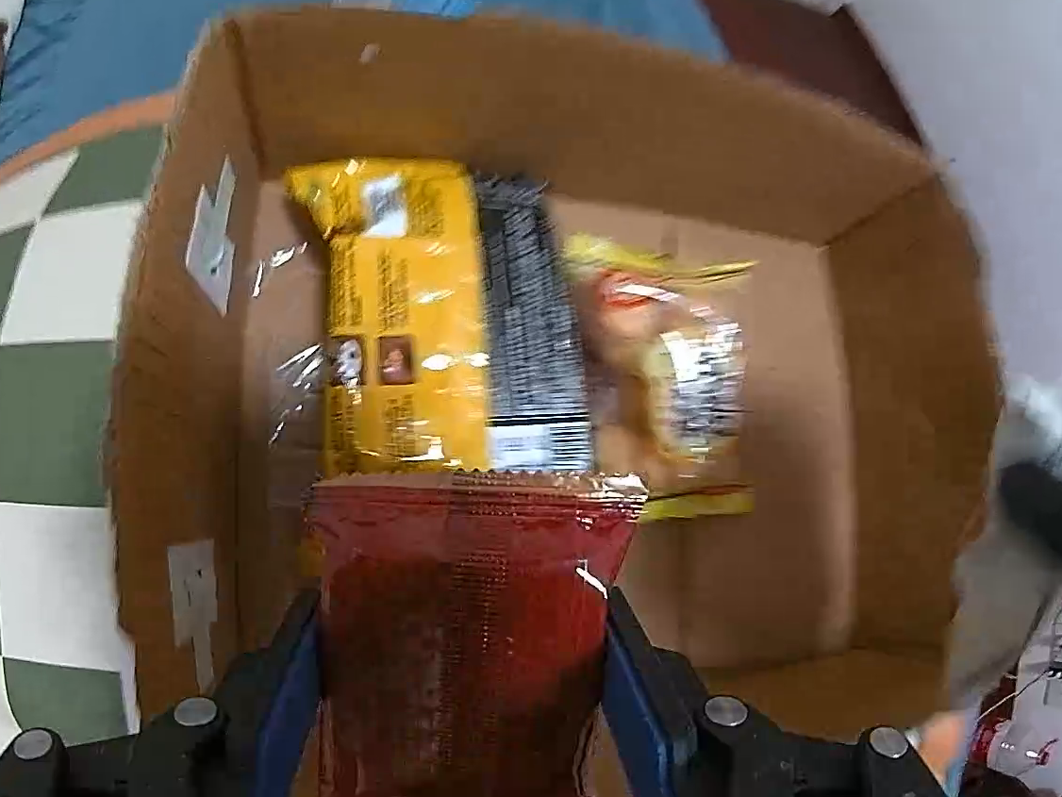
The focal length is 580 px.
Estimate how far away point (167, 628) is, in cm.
14.2
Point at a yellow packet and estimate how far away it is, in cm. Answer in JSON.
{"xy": [406, 391], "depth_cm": 19.9}
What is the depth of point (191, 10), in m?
0.632
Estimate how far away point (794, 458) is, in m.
0.265
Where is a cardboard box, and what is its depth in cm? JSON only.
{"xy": [816, 608], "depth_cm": 26.0}
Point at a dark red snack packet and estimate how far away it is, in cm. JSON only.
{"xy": [464, 588], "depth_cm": 9.7}
